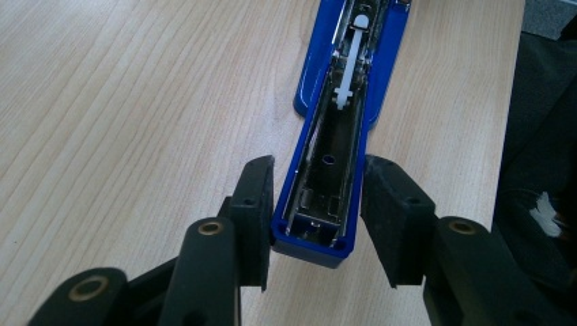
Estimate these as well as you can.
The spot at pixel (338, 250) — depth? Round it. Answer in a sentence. As far as I can tell, the spot at pixel (338, 250) is 8 cm from the camera.
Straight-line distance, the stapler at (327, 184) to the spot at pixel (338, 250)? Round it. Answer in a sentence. The stapler at (327, 184) and the spot at pixel (338, 250) are 2 cm apart.
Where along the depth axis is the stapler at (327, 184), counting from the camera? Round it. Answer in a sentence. From the lens, the stapler at (327, 184) is about 9 cm away.
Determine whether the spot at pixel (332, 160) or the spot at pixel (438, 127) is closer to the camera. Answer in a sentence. In the depth comparison of the spot at pixel (332, 160) and the spot at pixel (438, 127), the closer one is the spot at pixel (332, 160).
